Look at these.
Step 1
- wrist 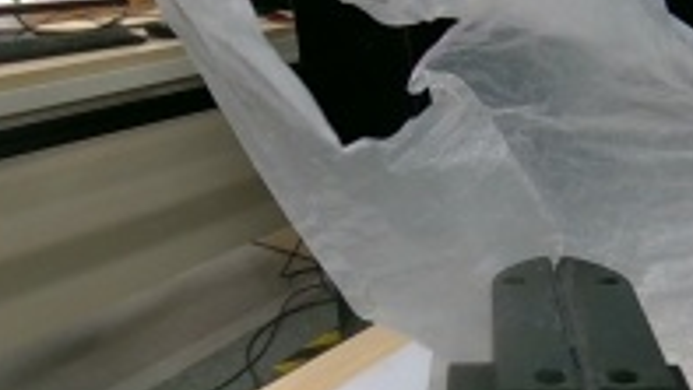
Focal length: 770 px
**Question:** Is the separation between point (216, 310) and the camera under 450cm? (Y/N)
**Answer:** Y.

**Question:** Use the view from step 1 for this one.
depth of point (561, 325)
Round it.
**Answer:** 9cm.

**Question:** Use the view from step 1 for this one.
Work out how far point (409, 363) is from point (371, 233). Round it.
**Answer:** 43cm.

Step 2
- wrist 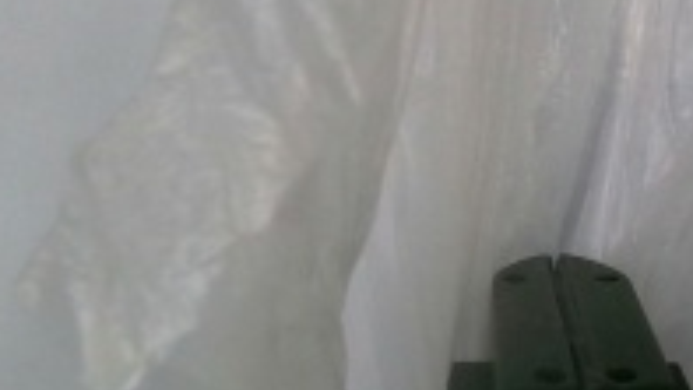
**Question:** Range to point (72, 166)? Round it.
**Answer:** 14cm.

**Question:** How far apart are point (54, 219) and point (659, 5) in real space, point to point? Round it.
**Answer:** 11cm.

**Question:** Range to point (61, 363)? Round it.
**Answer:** 13cm.

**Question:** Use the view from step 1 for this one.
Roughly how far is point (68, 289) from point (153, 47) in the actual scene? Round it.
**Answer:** 51cm.

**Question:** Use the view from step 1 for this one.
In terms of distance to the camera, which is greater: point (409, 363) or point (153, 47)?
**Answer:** Point (153, 47).

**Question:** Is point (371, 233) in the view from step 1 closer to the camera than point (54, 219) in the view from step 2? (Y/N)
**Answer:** N.

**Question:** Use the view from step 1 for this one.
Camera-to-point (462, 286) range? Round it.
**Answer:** 16cm.

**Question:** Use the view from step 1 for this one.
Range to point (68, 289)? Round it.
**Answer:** 164cm.

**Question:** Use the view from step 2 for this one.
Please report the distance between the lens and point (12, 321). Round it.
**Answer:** 14cm.

